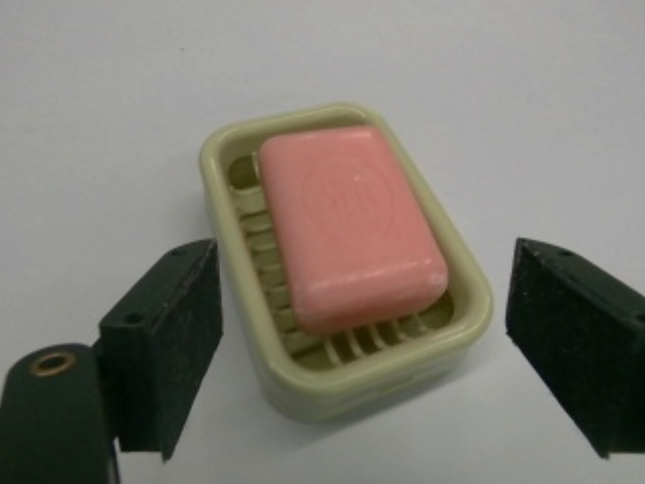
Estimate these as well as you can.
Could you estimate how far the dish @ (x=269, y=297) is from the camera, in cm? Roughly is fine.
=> 16 centimeters
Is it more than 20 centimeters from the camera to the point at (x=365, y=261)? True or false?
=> false
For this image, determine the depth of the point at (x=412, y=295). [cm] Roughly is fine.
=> 14 centimeters
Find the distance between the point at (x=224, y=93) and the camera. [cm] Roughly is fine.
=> 25 centimeters
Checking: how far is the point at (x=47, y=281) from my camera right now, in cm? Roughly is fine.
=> 18 centimeters
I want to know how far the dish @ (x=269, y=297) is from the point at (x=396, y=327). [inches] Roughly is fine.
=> 2 inches
